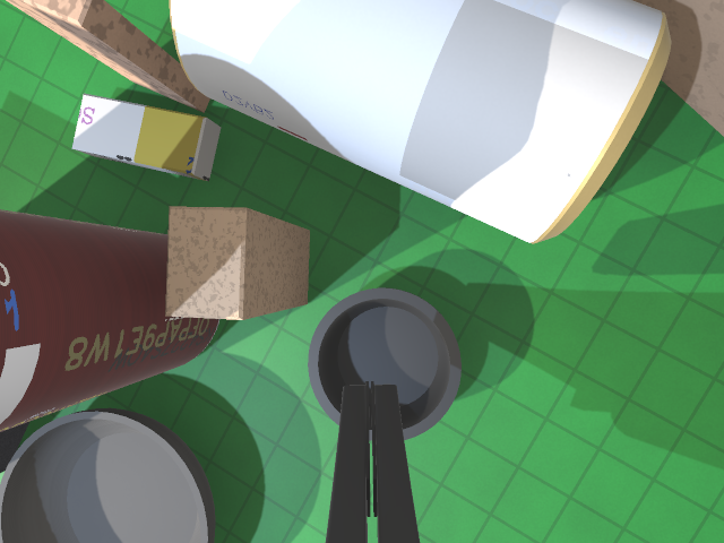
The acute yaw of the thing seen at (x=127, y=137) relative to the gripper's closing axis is 14°.
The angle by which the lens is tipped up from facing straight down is 8°.
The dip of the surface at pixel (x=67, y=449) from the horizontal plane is 42°.
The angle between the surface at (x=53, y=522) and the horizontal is 41°.
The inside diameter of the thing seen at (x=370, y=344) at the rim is 1.7 in.
